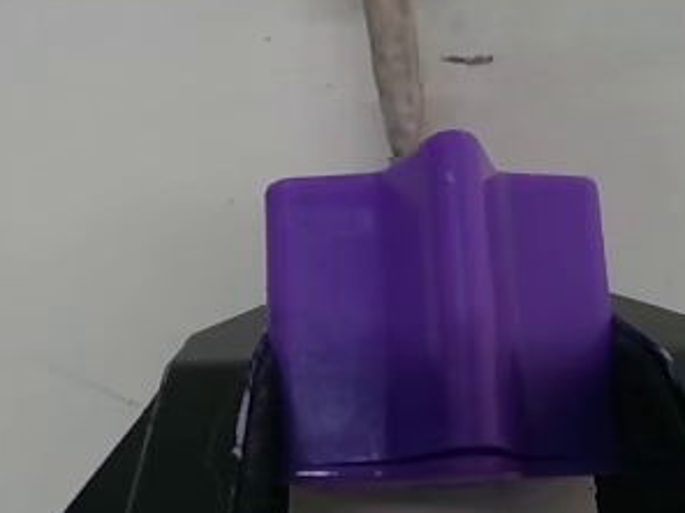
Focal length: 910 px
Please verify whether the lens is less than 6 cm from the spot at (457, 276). No.
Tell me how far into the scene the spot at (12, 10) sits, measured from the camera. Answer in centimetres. Roughly 11.6 cm.
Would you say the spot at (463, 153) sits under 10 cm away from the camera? Yes.
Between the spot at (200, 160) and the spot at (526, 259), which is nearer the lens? The spot at (526, 259).
